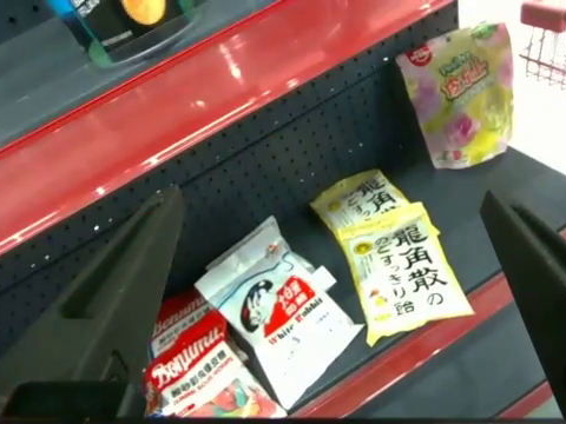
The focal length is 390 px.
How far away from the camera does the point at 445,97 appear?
566mm

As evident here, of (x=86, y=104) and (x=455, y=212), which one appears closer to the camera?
(x=86, y=104)

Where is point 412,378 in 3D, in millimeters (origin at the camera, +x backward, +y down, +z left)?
(-789, 349, -269)

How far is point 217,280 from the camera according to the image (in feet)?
1.84

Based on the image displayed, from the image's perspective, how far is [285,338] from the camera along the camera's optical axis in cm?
49.0

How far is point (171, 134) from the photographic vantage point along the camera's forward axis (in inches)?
7.61

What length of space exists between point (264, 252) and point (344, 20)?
0.41m

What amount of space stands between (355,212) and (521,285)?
0.51 meters

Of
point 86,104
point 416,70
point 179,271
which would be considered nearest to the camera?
point 86,104

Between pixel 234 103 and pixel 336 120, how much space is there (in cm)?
43.5

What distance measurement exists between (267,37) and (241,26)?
1.3cm

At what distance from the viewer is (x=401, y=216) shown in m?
0.57

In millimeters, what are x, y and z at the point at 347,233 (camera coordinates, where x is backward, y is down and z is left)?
(-585, 34, -98)

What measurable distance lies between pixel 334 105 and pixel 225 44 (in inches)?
16.69

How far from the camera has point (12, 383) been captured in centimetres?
6.7

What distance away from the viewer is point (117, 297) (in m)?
0.09

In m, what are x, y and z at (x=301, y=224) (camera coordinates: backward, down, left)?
(-0.654, 0.022, -0.031)

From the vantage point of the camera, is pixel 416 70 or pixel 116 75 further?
pixel 416 70

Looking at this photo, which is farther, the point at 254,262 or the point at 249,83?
the point at 254,262

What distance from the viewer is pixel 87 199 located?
0.19 metres

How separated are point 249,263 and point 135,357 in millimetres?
477

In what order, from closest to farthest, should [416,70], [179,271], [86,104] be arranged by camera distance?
[86,104]
[416,70]
[179,271]

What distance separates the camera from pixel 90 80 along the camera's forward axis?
189mm
